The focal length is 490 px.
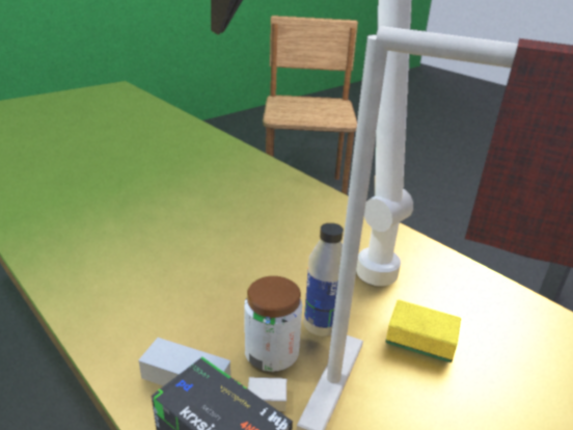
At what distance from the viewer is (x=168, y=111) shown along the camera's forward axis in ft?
4.752

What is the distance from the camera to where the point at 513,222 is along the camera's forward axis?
1.348 ft

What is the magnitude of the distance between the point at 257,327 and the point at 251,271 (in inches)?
8.74

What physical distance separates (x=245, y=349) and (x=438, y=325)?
0.858 ft

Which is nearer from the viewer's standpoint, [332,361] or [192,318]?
[332,361]

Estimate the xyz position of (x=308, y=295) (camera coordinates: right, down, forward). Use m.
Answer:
(0.030, 0.109, 0.668)

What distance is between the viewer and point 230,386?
50.2 centimetres

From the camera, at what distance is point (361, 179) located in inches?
18.06

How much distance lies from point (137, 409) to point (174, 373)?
0.188 feet

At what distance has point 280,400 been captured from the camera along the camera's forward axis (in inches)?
22.33

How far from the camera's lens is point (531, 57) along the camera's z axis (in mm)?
353

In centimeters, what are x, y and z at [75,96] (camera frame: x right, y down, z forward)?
(-64.7, -36.4, 153.0)

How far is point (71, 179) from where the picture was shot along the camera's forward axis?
1059mm

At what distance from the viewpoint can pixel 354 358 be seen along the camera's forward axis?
2.092 ft

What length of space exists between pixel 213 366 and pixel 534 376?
1.382 feet

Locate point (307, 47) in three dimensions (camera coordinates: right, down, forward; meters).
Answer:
(0.106, -0.835, 2.460)

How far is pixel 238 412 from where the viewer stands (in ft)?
1.561

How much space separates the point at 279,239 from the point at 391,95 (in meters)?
0.347

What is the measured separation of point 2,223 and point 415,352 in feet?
2.445
